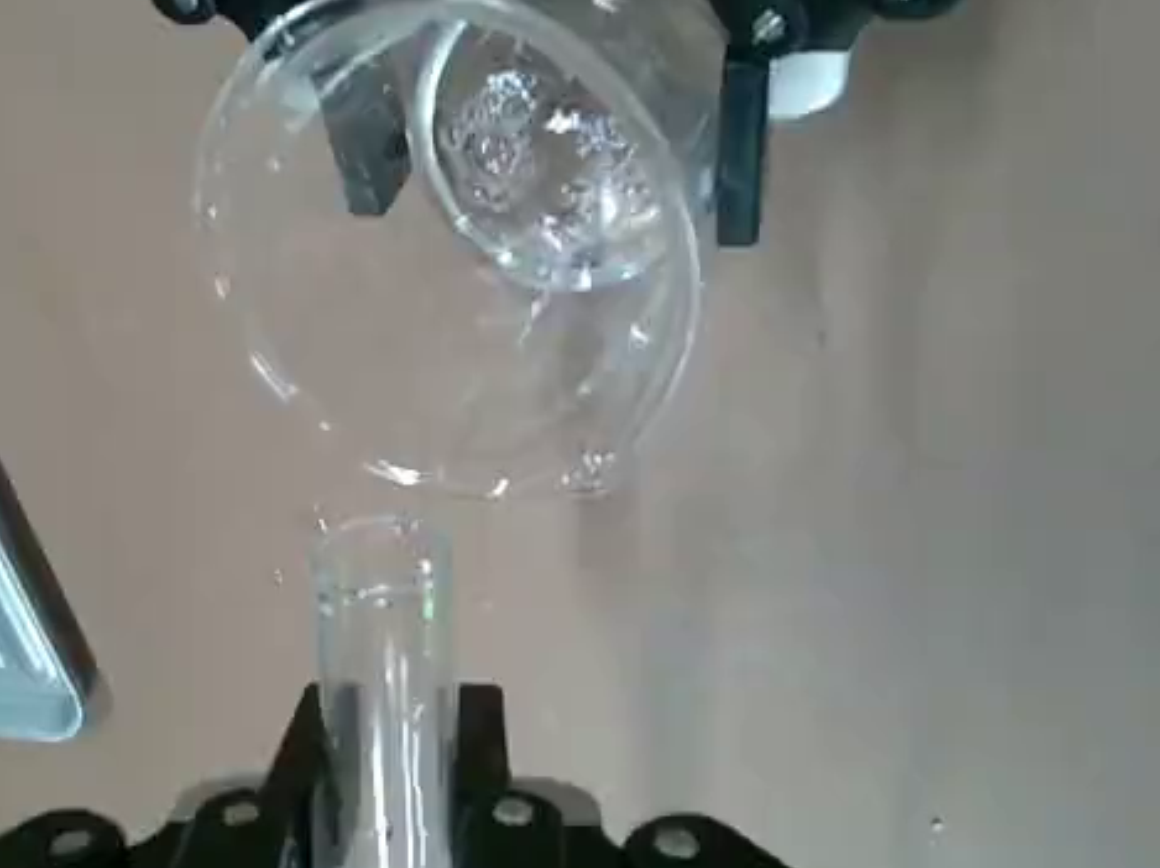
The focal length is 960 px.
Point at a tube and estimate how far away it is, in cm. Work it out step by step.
Position in the image: (379, 570)
Endpoints: (333, 764), (449, 758)
Size in the image = √((449 - 333)² + (764 - 758)²) = 116 px
Physical size ≈ 1.6 cm
Distance = focal length · physical size / size in the image = 960 · 1.6 / 116 = 13.2 cm
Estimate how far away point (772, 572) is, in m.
0.264
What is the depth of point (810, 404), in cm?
23.7
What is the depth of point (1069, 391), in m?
0.218
